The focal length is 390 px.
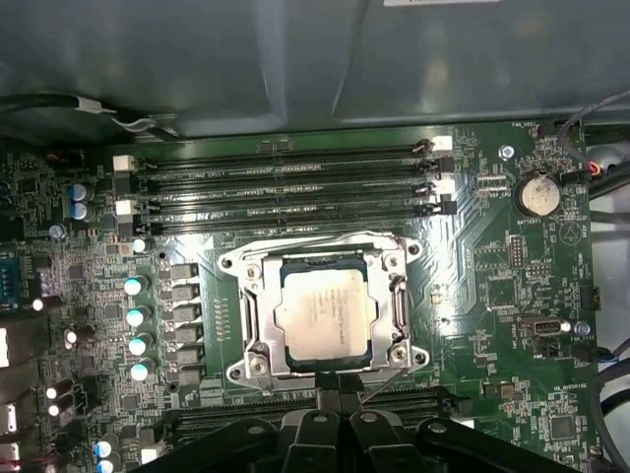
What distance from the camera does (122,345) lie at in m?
0.196

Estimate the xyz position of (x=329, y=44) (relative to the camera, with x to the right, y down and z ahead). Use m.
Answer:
(0.004, -0.058, 0.115)

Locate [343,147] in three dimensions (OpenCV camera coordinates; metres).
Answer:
(0.014, -0.048, 0.198)

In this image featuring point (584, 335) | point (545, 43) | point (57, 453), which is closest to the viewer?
point (545, 43)

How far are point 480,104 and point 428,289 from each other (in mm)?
93

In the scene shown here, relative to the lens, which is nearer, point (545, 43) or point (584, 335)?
point (545, 43)

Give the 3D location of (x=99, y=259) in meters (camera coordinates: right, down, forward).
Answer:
(-0.108, 0.009, 0.195)

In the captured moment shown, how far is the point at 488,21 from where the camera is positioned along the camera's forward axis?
10.7cm

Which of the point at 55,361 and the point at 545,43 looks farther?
the point at 55,361

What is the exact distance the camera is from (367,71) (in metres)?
0.136

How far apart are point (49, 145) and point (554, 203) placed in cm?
25.3

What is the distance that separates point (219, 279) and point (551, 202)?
0.174 meters

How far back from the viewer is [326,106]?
170 millimetres

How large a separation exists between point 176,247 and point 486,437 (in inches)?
6.16

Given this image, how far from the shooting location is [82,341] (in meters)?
0.195

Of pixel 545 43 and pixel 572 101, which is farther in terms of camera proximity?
pixel 572 101

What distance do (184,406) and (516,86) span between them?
21.4 cm

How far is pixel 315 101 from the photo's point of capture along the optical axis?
0.164 m

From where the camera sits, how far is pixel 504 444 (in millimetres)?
98

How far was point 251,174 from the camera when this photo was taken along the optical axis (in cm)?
19.6

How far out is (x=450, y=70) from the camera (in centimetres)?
13.9

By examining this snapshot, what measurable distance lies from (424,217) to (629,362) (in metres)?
0.113

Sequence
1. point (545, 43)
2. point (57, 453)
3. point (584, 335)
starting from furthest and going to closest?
1. point (584, 335)
2. point (57, 453)
3. point (545, 43)
